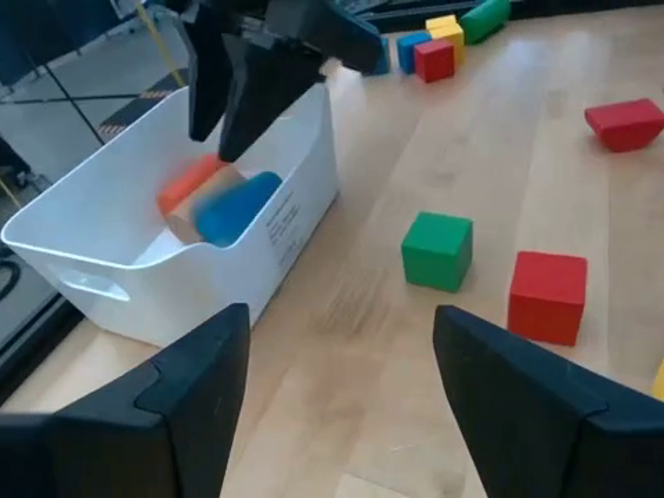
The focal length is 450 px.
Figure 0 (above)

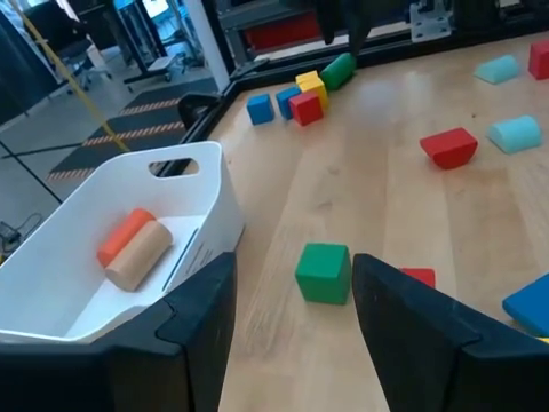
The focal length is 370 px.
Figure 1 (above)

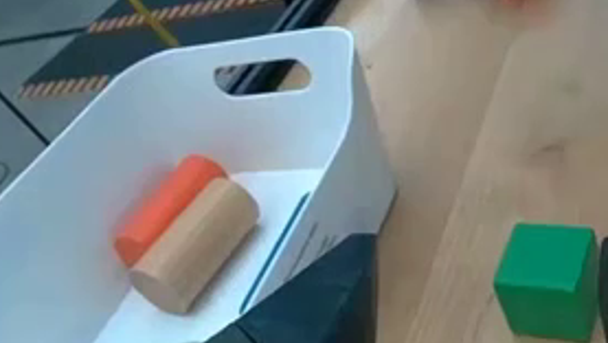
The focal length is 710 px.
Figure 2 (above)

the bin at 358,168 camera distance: 31.0 cm
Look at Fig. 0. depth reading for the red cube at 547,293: 20.0 cm
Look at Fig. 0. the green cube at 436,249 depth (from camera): 23.5 cm
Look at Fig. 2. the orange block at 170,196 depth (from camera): 36.8 cm
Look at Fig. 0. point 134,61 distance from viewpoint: 400.3 cm
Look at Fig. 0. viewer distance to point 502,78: 42.8 cm
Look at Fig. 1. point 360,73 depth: 54.9 cm
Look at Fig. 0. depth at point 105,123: 302.1 cm
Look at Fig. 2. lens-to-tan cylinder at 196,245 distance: 33.5 cm
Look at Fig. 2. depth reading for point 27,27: 395.8 cm
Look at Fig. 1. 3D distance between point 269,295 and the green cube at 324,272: 5.7 cm
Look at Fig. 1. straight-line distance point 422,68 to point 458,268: 34.5 cm
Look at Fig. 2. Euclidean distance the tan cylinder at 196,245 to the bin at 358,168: 8.3 cm
